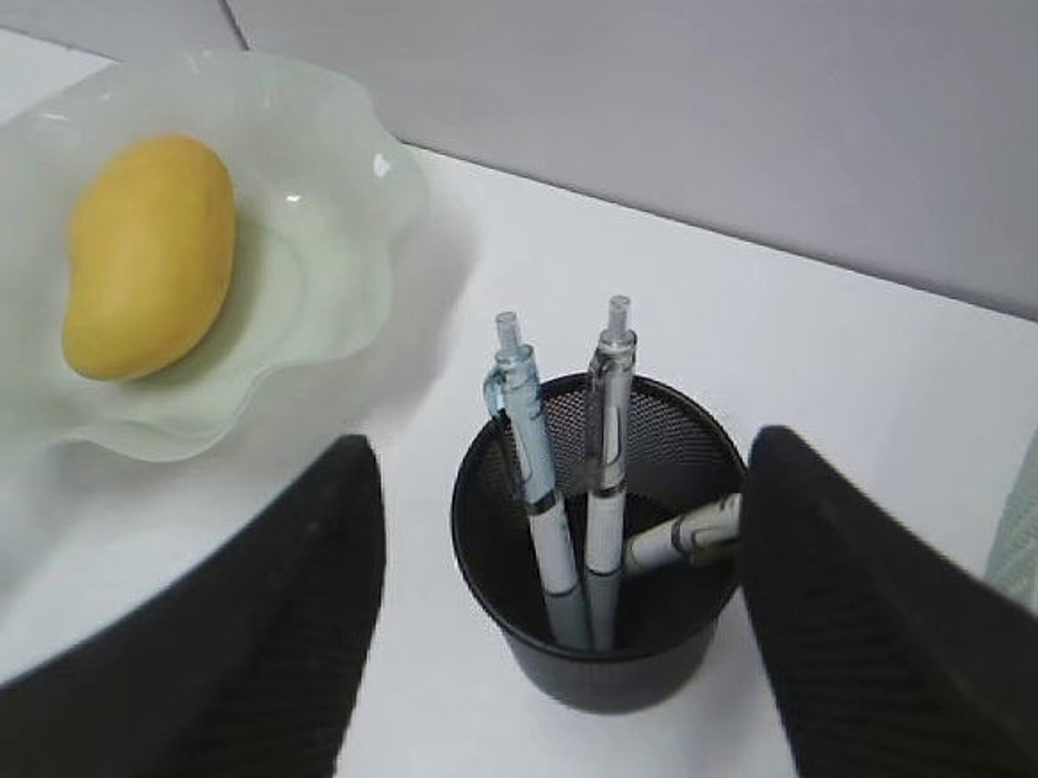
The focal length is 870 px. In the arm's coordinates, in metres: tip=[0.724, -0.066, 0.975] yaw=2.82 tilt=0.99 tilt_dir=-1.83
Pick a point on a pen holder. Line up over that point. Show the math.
Pen holder: pixel (686, 465)
Spot straight below the gripper: (604, 674)
Gap right in the image ~ 0.028 m
Gap up in the image ~ 0.060 m
Image right, in the arm's axes = (cos(yaw), sin(yaw)) = (cos(2.82), sin(2.82)) = (-0.949, 0.316)
Image up, in the arm's axes = (-sin(yaw), cos(yaw)) = (-0.316, -0.949)
Move = gap right * image right + gap up * image up = 0.028 * (-0.949, 0.316) + 0.060 * (-0.316, -0.949) = (-0.046, -0.048) m
New position = tip + move = (0.724, -0.066) + (-0.046, -0.048) = (0.678, -0.114) m
Distance to move = sqrt((-0.046)**2 + (-0.048)**2) = 0.066 m
Already lined up (within 0.02 m)? 0.066 >= 0.02, so no
